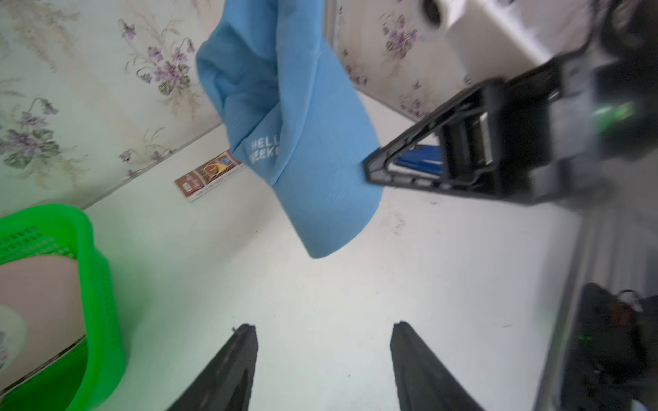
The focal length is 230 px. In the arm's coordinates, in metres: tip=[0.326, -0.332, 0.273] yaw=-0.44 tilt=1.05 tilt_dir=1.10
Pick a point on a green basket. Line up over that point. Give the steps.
Green basket: at (81, 393)
Spot straight below the gripper: (316, 355)
Gap right in the image ~ -0.216 m
Gap up in the image ~ -0.029 m
Image right, in the arm's axes = (cos(yaw), sin(yaw)) = (cos(-0.44), sin(-0.44)) = (0.905, -0.426)
Image up, in the arm's axes = (-sin(yaw), cos(yaw)) = (0.426, 0.905)
Move = gap right * image right + gap up * image up = -0.216 * (0.905, -0.426) + (-0.029) * (0.426, 0.905) = (-0.208, 0.066) m
New position = tip + move = (0.326, -0.332) + (-0.208, 0.066) = (0.118, -0.266) m
Distance to move = sqrt((-0.208)**2 + 0.066**2) = 0.218 m
Already lined up (within 0.02 m)? 0.218 >= 0.02, so no
